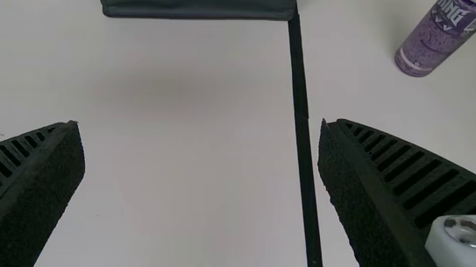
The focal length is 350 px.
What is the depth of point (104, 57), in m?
0.510
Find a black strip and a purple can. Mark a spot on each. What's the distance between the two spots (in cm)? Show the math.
Black strip: pixel (302, 136), depth ~ 46.1 cm
Purple can: pixel (450, 25), depth ~ 39.6 cm
Difference across the image ~ 20.6 cm
Depth difference = 46.1 - 39.6 = 6.5 cm
Straight-line distance = sqrt(difference across the image**2 + depth difference**2) = sqrt(20.6**2 + 6.5**2) = 21.6 cm
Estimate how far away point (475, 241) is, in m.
0.060
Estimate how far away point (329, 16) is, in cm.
54.6
